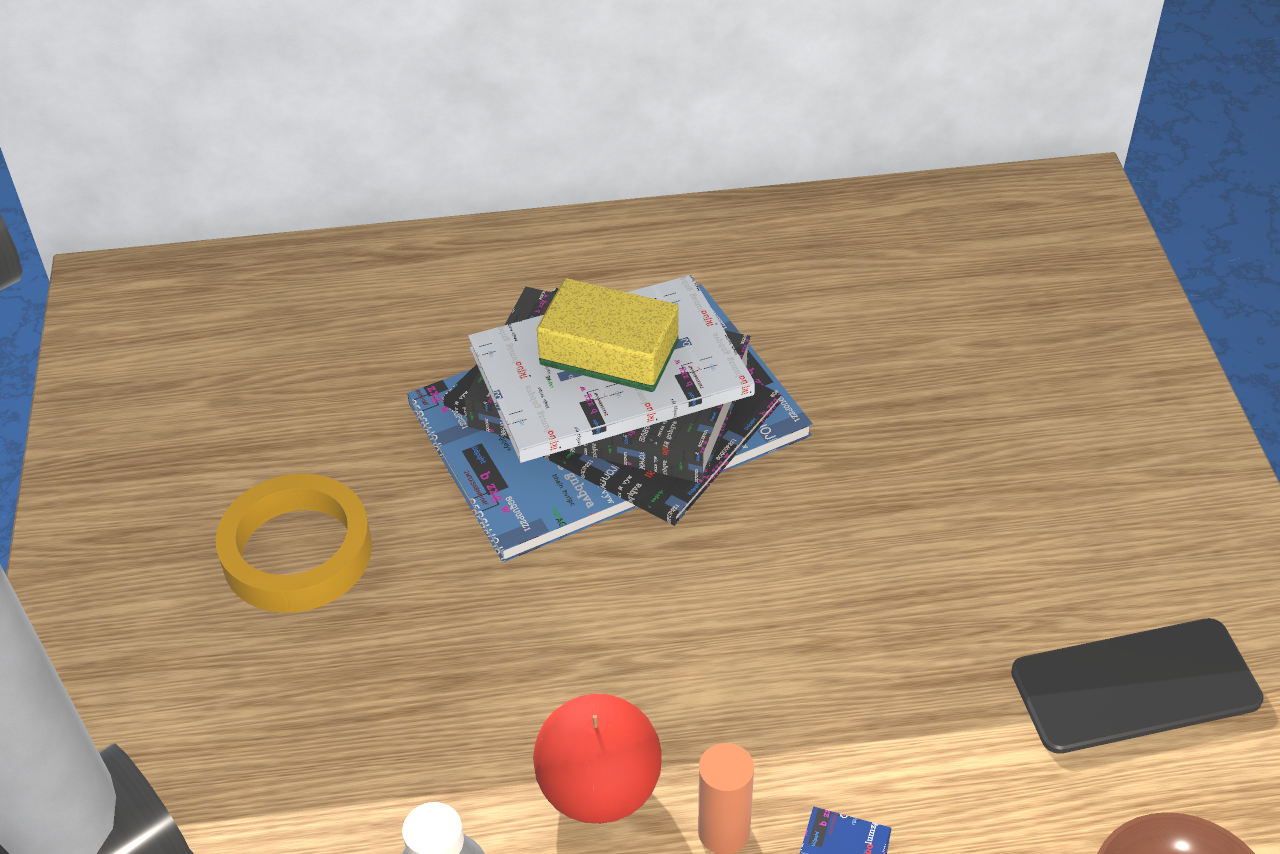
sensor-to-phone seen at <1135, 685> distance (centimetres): 110.3
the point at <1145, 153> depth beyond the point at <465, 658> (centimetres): 175.3
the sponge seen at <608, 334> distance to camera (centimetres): 119.1
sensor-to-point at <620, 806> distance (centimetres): 101.5
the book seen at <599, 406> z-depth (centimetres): 119.6
